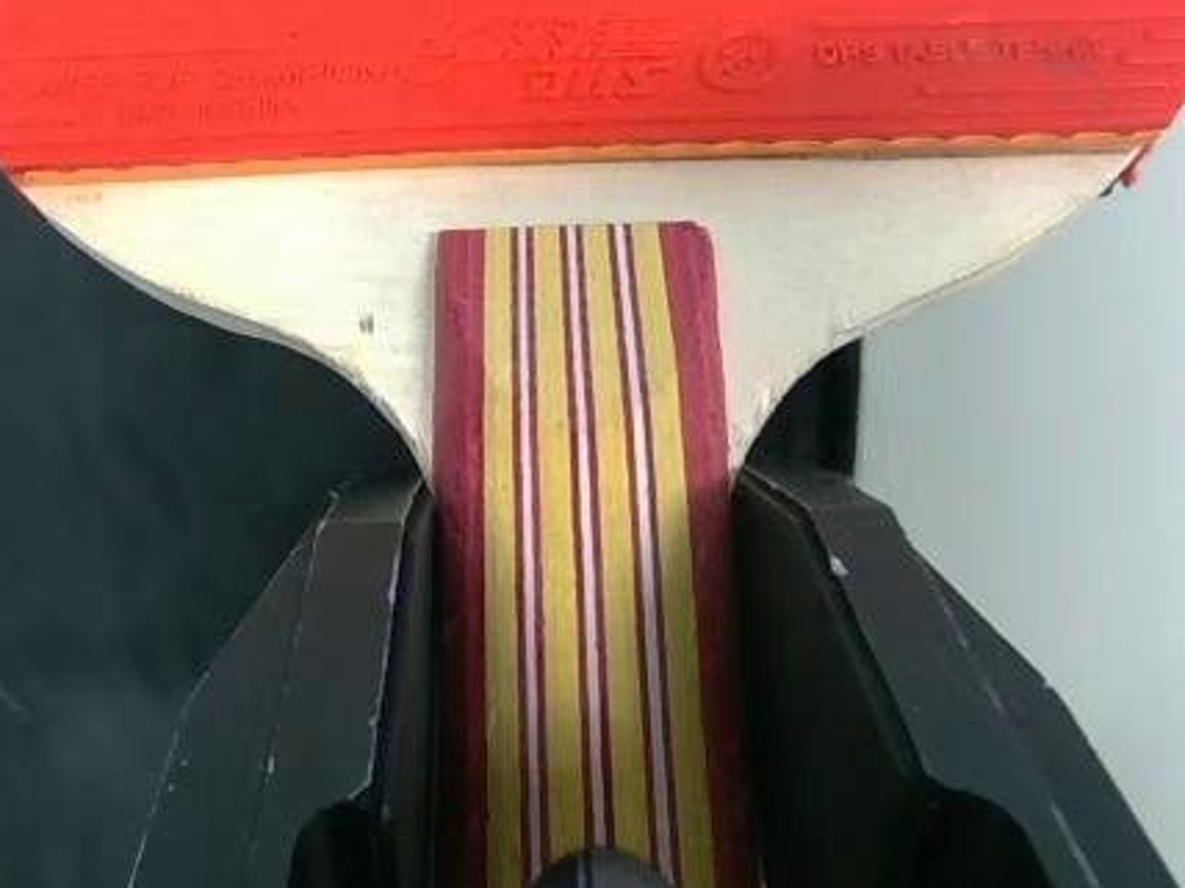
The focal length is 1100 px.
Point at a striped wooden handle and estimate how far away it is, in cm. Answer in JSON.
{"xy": [568, 540], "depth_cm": 8.6}
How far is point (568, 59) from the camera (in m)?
0.107
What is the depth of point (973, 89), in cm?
10.5
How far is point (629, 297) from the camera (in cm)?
9.8
